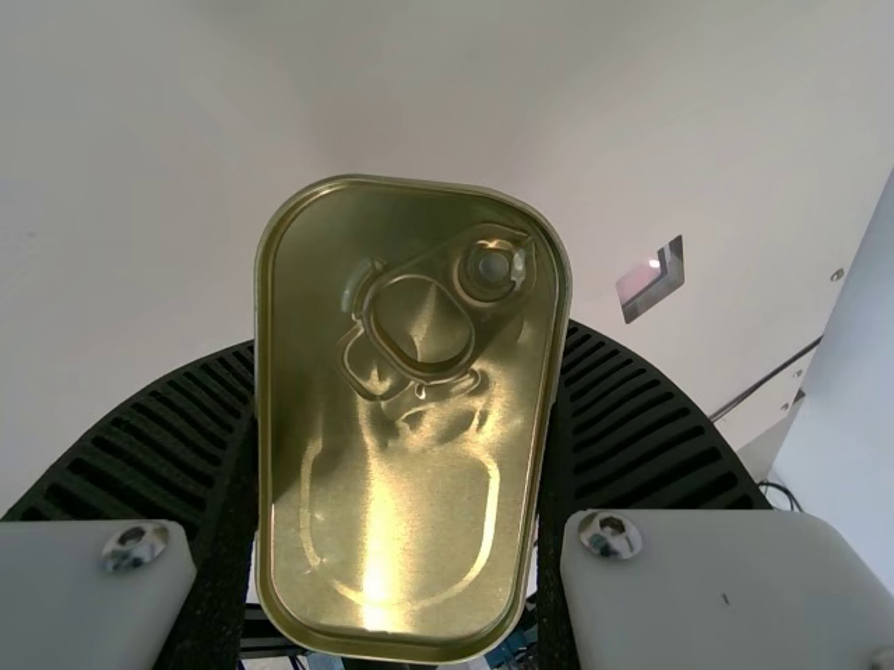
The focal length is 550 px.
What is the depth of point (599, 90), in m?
0.229
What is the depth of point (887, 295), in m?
0.588
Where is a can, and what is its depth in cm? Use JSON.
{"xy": [414, 299], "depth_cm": 9.6}
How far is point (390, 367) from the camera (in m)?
0.098
